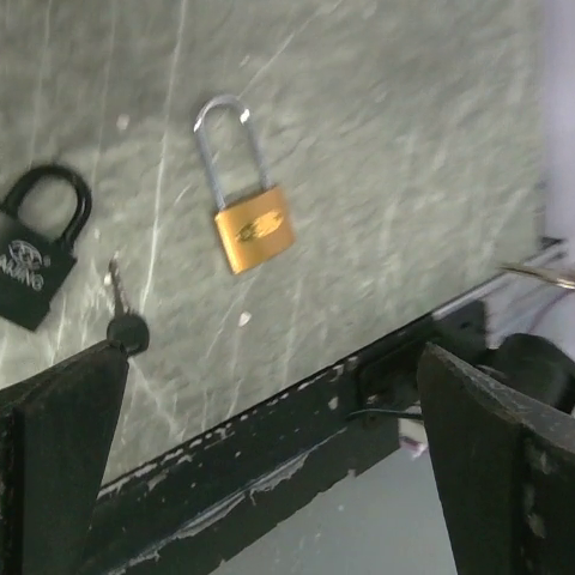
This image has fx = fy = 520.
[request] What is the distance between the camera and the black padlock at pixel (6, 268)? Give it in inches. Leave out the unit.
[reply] 10.3
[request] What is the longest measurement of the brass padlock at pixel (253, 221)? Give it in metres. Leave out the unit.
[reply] 0.114
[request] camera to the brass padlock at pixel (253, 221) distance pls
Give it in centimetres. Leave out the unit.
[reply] 36.3
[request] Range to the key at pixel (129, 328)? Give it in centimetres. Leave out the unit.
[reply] 33.2
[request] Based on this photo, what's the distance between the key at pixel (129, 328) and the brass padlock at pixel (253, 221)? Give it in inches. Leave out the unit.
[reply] 4.4
